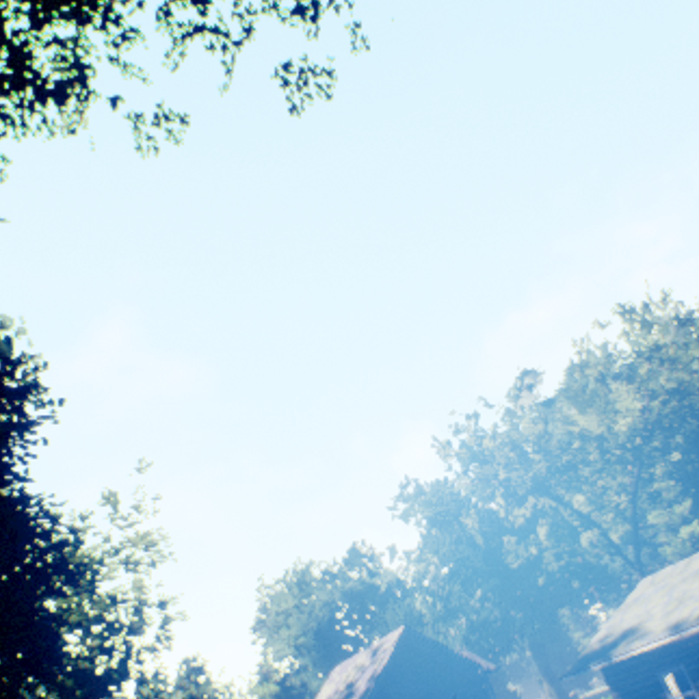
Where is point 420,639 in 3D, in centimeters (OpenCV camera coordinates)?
(507, 2043, 4569)

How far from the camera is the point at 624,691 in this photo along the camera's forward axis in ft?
65.2

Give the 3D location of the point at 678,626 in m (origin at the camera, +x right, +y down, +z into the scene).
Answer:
(9.29, 7.81, 17.52)

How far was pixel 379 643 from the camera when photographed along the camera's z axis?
154 feet

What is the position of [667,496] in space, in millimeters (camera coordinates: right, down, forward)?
(30318, 14023, 60973)

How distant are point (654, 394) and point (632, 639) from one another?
76.7 feet

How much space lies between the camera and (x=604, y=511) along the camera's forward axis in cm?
6972

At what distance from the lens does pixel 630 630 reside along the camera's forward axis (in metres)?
20.1

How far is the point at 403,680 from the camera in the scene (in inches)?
1701

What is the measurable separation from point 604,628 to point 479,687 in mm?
27028

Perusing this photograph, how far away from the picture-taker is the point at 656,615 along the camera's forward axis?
19716mm

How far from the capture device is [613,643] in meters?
20.0

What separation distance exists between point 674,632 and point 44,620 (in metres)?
24.0

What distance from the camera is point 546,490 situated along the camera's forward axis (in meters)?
40.7

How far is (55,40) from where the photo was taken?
48.1 feet
